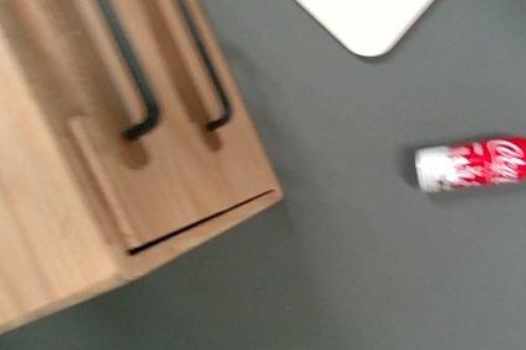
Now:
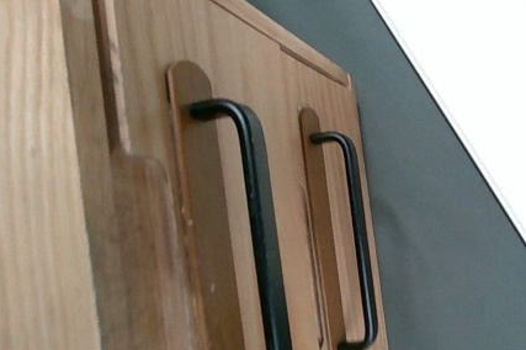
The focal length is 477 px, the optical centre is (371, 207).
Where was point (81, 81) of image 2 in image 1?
out of view
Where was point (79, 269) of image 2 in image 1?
out of view
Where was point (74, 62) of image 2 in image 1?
out of view
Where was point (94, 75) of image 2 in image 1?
out of view
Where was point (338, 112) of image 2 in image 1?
out of view
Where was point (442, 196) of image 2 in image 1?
[271, 23]
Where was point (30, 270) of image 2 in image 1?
out of view
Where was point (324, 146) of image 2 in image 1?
out of view
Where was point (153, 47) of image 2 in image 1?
out of view
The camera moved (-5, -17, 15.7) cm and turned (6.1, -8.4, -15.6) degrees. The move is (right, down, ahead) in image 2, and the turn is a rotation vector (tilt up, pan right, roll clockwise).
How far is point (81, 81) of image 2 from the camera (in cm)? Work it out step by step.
Match in image 1: out of view, so can't triangulate
Depth ≈ 17.3 cm
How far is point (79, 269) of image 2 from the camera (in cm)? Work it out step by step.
Match in image 1: out of view, so can't triangulate
Depth ≈ 16.8 cm
